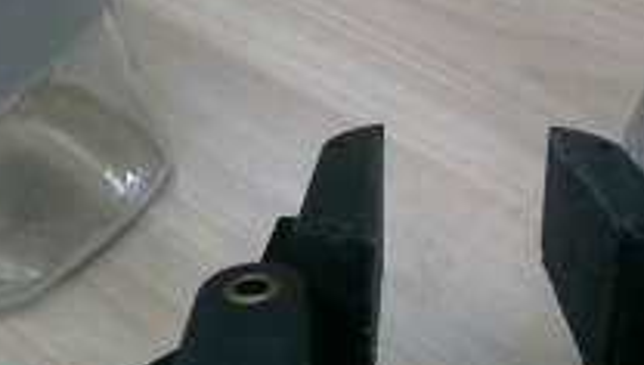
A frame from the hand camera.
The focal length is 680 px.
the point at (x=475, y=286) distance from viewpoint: 7.4 in
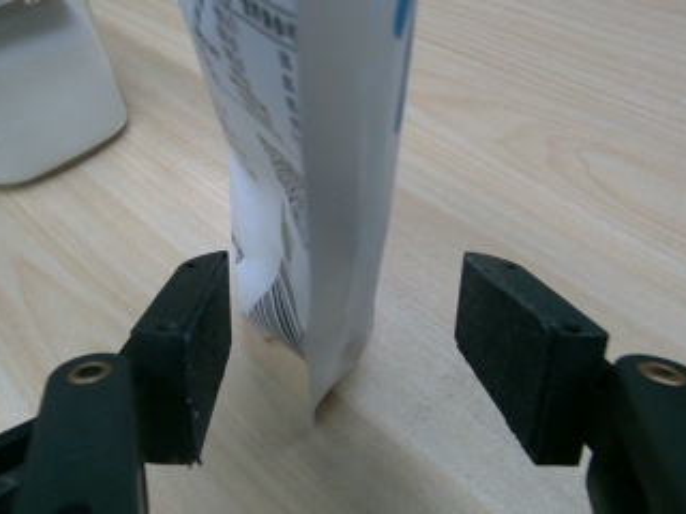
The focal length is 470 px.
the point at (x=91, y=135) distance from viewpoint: 7.5 in
